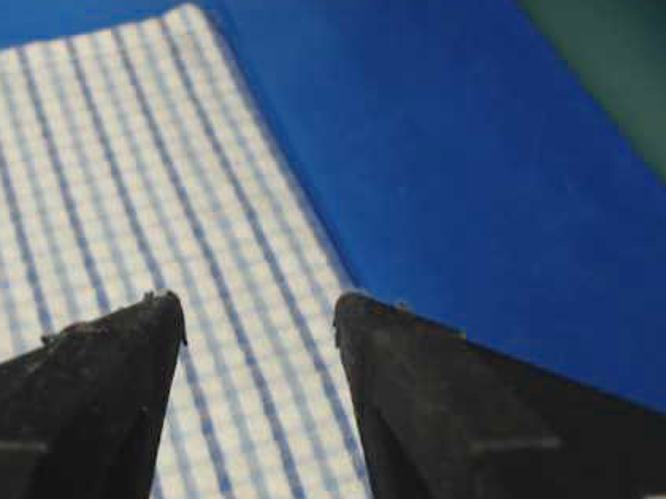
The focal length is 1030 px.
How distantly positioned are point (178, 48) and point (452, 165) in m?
0.17

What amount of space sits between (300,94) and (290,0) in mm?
83

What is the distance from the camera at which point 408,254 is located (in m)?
0.48

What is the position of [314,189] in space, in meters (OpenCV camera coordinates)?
(-0.009, -0.029, 0.507)

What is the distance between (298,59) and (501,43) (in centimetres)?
11.6

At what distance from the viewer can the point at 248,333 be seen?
44.5cm

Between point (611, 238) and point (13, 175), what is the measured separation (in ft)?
0.95

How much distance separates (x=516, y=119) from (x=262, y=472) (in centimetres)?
24.7

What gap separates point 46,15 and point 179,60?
0.288ft

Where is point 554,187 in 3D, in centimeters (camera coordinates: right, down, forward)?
(10.9, -3.0, 51.8)

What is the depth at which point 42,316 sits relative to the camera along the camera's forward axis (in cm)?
44.3

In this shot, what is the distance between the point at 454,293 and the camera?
0.47 meters

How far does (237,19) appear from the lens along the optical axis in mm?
590

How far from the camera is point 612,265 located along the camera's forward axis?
488 millimetres

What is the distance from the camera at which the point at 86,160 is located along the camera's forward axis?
507mm

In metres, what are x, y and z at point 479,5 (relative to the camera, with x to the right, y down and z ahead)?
(0.085, -0.142, 0.613)

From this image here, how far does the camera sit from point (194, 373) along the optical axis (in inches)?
16.94

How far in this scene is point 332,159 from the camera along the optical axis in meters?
0.52
